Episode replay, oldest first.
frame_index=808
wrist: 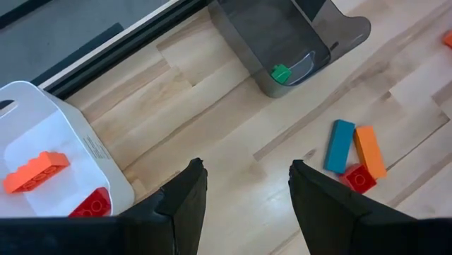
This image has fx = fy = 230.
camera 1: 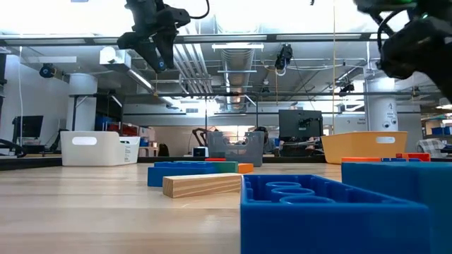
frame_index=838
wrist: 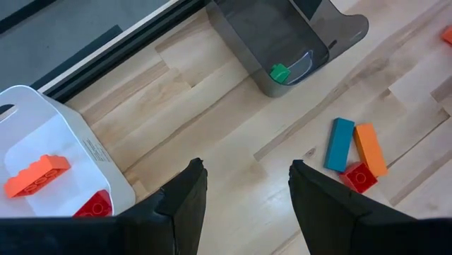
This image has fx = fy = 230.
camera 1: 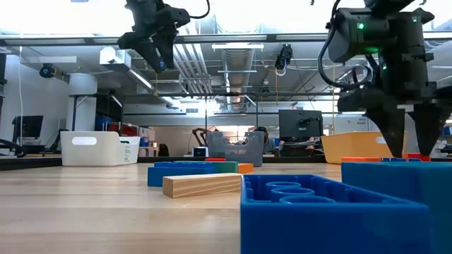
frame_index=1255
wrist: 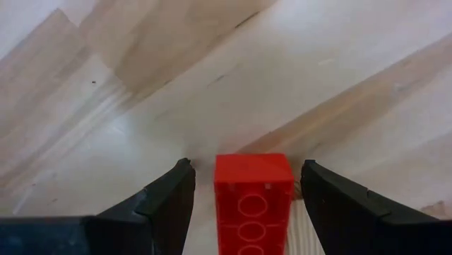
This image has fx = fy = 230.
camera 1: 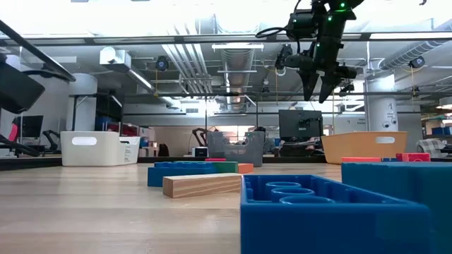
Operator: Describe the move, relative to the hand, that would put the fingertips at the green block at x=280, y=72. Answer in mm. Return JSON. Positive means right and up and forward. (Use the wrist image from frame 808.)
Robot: {"right_mm": 59, "up_mm": 23, "forward_mm": 216}
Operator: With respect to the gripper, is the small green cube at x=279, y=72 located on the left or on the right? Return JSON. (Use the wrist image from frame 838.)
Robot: {"estimate": "right"}
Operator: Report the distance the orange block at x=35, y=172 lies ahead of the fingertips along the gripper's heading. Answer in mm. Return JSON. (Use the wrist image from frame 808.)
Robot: {"estimate_mm": 151}
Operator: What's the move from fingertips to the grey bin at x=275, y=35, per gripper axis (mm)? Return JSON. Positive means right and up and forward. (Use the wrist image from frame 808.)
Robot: {"right_mm": 61, "up_mm": 71, "forward_mm": 284}
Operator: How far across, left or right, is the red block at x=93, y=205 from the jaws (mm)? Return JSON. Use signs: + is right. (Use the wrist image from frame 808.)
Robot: {"right_mm": -181}
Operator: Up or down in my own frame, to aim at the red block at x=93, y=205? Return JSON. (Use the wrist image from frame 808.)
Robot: {"estimate": "down"}
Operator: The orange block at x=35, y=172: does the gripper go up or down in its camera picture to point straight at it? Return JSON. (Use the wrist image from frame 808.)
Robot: {"estimate": "down"}
